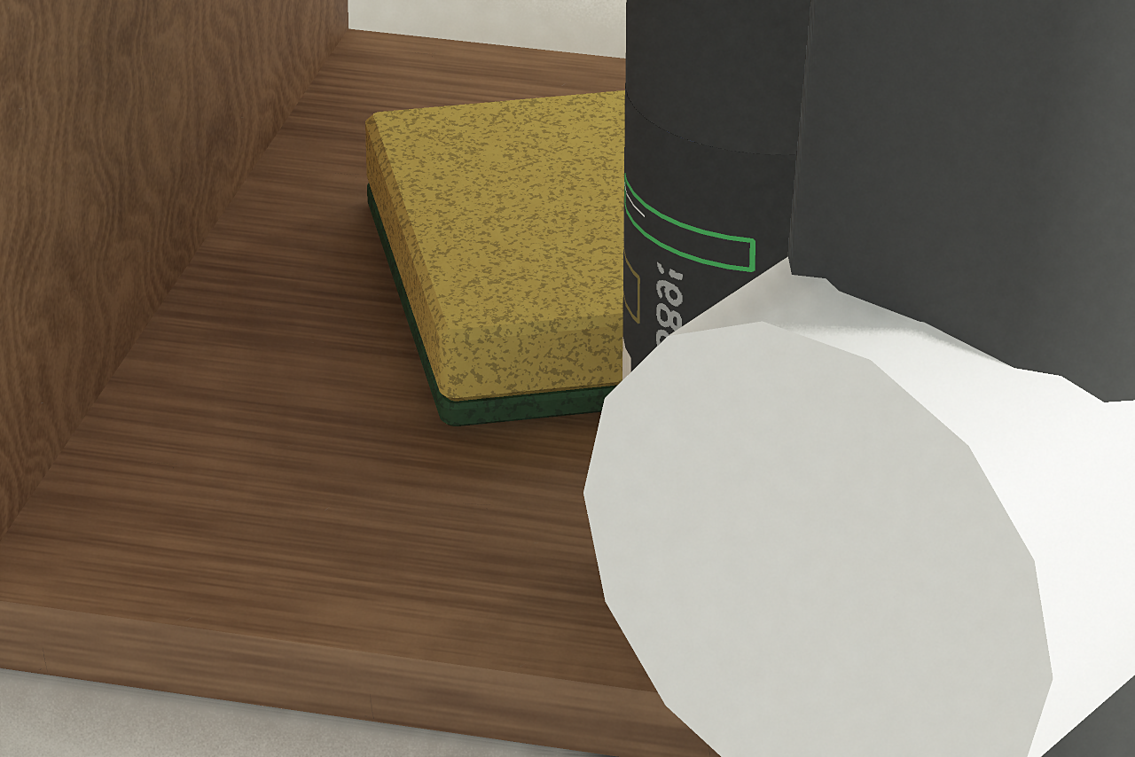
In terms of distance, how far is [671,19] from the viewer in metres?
0.772

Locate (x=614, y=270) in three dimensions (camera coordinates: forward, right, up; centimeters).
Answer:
(92.4, 1.1, 2.4)

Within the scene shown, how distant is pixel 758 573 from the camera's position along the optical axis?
0.662m

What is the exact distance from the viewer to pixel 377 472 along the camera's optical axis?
895 mm

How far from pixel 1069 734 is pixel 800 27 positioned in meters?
0.156

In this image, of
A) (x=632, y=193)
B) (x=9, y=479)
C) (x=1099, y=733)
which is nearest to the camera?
(x=1099, y=733)

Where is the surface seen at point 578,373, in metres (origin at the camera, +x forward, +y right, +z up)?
(0.910, 0.002, 0.001)

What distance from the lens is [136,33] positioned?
0.918 metres

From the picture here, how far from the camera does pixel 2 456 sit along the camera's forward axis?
2.840ft

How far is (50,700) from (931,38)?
31.1 cm

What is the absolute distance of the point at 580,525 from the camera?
0.877 metres

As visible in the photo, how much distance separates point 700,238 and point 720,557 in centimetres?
13.6

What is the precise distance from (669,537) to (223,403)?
0.878ft

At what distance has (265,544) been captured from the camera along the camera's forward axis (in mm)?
870

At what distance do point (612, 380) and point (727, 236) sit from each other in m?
0.132

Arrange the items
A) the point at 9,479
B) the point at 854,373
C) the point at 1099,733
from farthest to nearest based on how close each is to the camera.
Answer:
1. the point at 9,479
2. the point at 1099,733
3. the point at 854,373

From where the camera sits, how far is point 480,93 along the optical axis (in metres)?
1.057

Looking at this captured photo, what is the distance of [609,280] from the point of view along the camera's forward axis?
92.0 cm

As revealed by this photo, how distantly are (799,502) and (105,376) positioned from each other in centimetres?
31.2

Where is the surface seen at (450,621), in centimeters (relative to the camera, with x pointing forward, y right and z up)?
(84.4, -2.4, -5.0)

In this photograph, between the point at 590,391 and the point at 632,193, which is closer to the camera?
the point at 632,193

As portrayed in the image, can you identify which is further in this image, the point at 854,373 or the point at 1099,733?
the point at 1099,733

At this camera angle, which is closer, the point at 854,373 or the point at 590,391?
the point at 854,373
